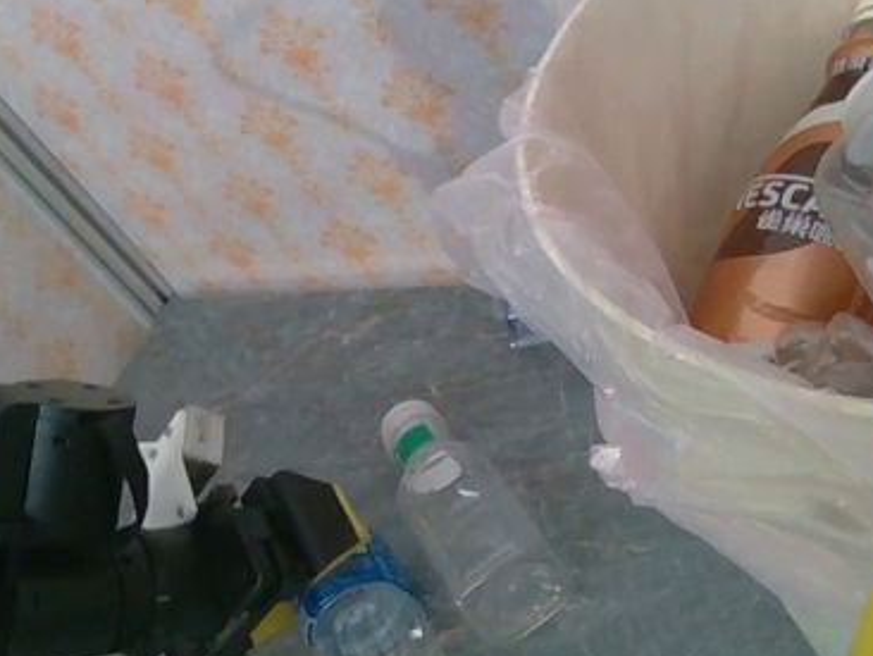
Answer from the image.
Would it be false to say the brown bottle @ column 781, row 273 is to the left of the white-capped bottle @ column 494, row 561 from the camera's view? yes
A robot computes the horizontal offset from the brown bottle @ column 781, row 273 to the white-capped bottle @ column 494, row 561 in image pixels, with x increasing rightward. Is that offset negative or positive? negative
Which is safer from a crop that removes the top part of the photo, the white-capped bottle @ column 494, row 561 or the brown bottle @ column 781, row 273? the white-capped bottle
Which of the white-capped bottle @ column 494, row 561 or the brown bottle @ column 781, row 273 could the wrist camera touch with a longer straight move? the white-capped bottle
